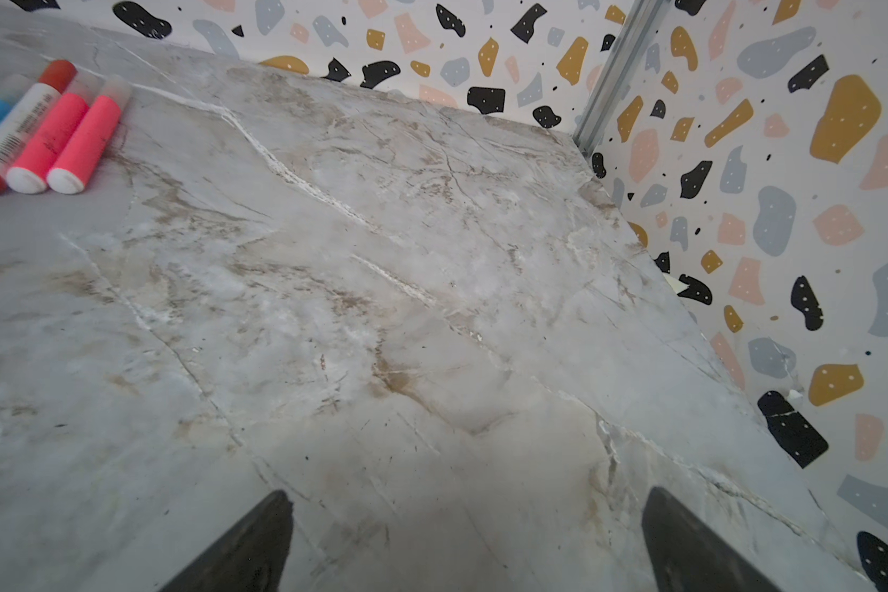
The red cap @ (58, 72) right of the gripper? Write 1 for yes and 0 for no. 0
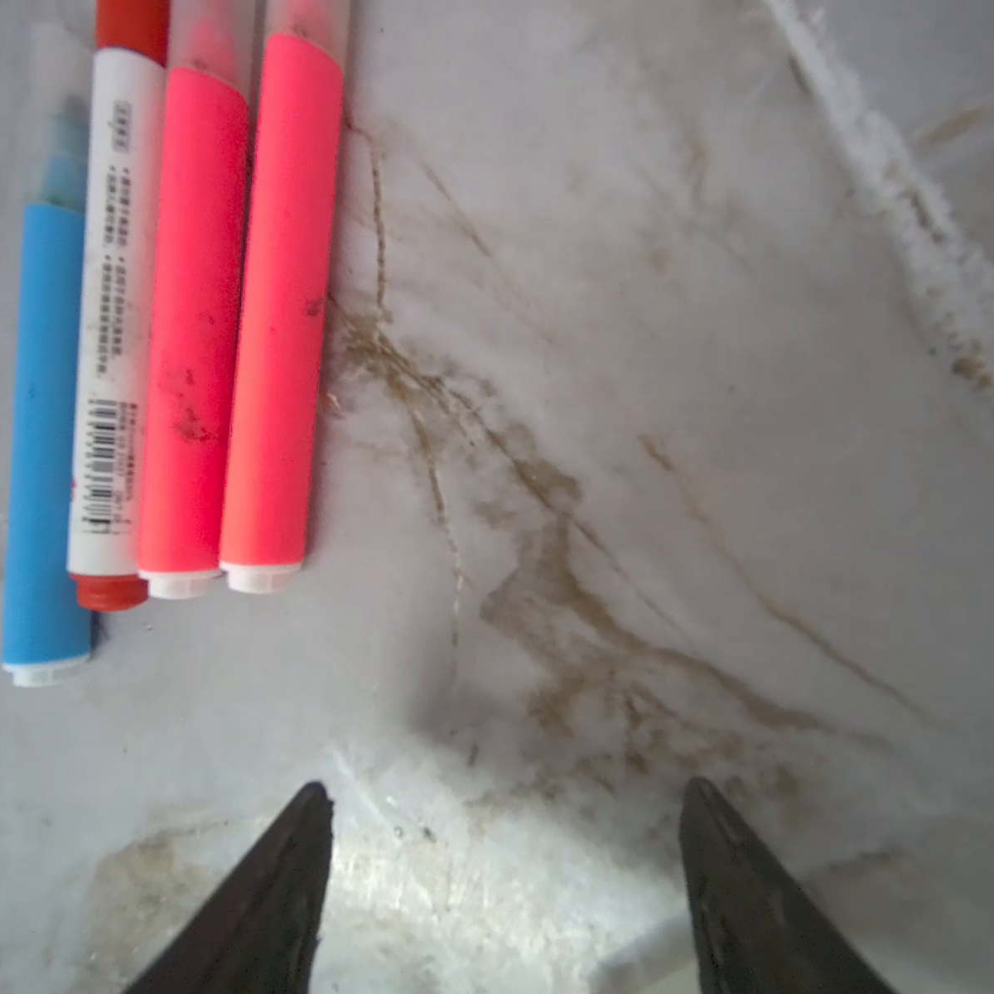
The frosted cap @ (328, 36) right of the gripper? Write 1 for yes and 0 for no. 0
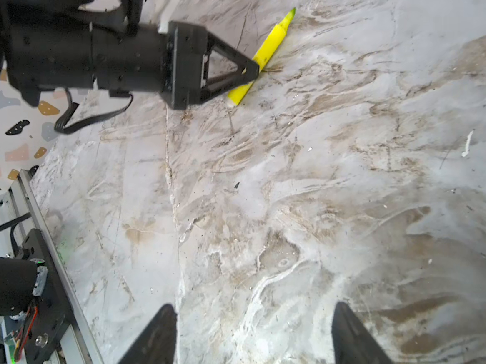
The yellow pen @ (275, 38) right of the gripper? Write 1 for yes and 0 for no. 1
